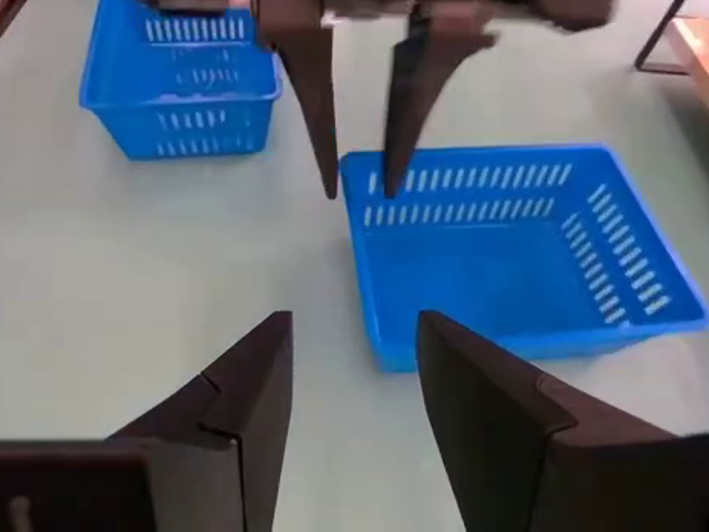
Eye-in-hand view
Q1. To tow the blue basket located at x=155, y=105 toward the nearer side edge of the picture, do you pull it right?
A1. no

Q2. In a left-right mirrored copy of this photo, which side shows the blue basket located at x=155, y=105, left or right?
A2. right

